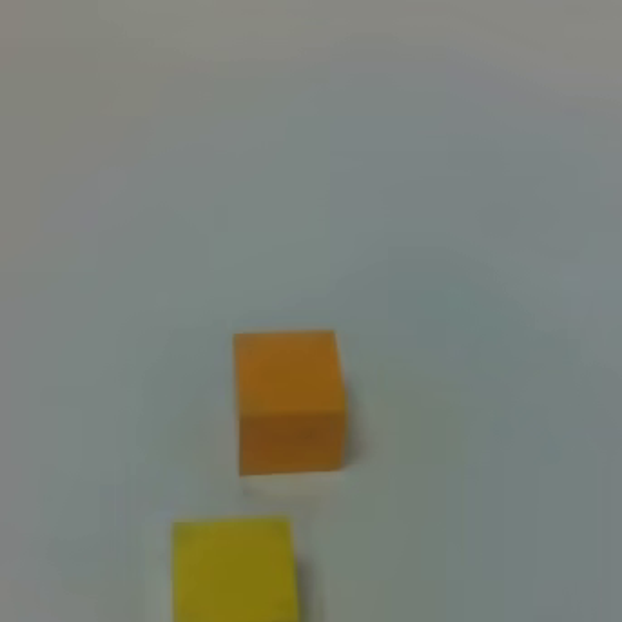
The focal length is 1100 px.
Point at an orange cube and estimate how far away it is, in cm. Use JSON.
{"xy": [289, 399], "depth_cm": 41.0}
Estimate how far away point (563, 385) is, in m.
0.481
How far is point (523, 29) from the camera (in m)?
0.653
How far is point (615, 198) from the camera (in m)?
0.564
